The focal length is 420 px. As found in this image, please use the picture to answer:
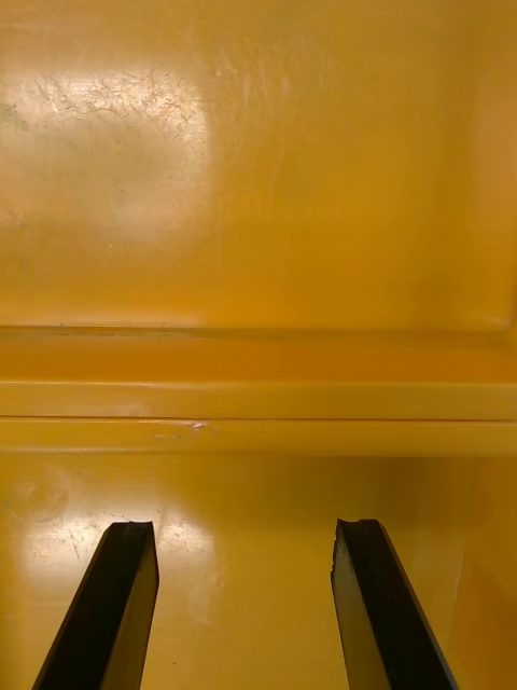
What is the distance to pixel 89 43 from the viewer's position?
0.608 ft

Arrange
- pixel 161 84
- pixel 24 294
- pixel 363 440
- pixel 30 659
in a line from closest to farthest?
pixel 363 440
pixel 161 84
pixel 24 294
pixel 30 659

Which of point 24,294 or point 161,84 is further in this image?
point 24,294

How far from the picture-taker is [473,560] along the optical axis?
0.803 ft

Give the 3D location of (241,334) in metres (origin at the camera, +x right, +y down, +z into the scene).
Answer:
(-0.003, 0.000, 0.215)

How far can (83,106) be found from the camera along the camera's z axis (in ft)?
0.628

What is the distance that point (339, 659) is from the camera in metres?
0.269

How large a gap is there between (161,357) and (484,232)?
0.168 m

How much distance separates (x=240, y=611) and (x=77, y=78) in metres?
0.305

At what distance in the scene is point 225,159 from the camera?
0.651 feet

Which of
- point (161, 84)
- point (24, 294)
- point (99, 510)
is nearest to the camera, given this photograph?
point (161, 84)

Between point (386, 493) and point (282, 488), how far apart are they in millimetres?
60

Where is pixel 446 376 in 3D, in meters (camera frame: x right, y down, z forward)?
(0.077, 0.016, 0.164)

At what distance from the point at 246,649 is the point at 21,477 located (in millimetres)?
178

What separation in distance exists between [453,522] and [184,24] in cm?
29.6

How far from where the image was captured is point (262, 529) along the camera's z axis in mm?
247

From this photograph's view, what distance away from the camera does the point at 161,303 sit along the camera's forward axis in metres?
0.215

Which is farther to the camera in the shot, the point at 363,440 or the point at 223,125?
the point at 223,125

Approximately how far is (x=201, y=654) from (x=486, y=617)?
0.173 meters

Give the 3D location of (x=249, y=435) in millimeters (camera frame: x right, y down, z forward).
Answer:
(0, 38, 162)

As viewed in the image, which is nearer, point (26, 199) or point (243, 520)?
point (26, 199)

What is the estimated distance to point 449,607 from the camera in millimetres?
261

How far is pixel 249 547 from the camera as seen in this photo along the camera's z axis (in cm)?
24.9
